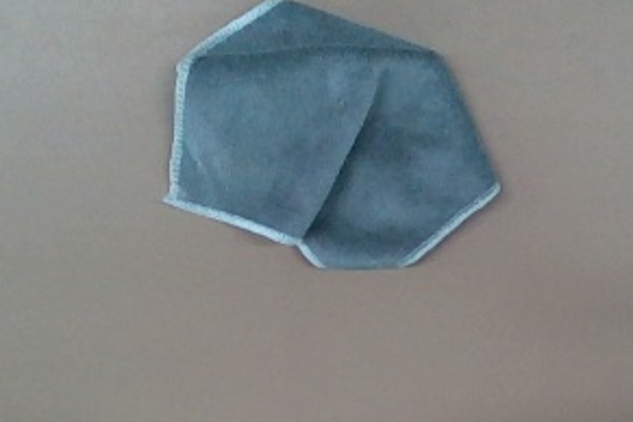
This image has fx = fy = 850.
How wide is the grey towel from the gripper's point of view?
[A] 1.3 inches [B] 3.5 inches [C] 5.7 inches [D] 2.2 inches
C
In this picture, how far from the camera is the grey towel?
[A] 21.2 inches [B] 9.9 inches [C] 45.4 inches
A
